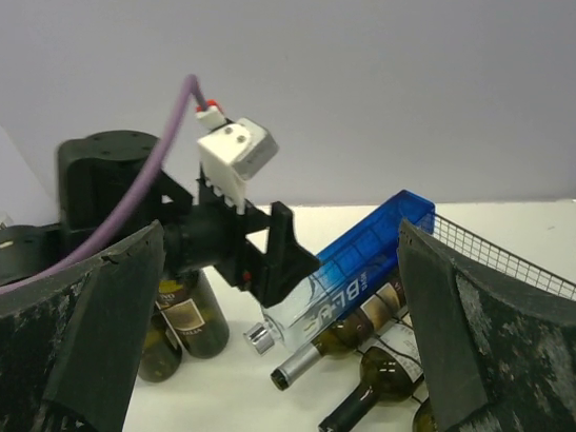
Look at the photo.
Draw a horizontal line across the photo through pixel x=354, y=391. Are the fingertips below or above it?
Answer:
above
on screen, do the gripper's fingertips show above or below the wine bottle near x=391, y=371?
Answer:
above
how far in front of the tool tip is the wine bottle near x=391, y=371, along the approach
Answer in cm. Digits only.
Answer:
6.4
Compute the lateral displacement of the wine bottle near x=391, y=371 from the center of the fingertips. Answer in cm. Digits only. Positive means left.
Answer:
-12.2
